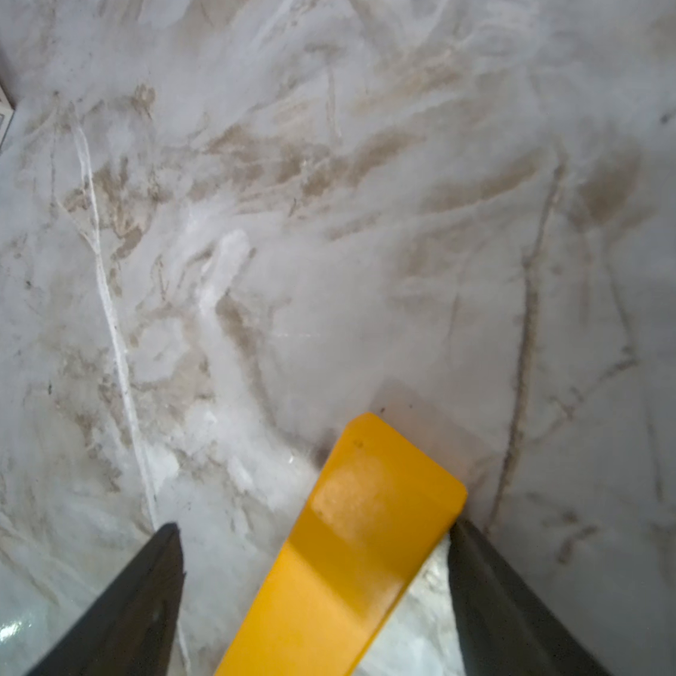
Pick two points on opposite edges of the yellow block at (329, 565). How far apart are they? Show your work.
Real size ≈ 2.8 cm
Endpoints: (286, 540), (394, 604)
Size in the image = √((394 − 286)² + (604 − 540)²) = 126 px
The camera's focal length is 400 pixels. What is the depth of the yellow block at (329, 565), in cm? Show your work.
Distance = focal length × real size ÷ size in the image = 400 × 2.8 ÷ 126 = 8.9 cm
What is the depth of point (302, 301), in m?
0.116
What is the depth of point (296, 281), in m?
0.117
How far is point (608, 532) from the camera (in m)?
0.082
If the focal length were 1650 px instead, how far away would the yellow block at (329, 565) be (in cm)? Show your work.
Distance = focal length × real size ÷ size in the image = 1650 × 2.8 ÷ 126 = 36.7 cm
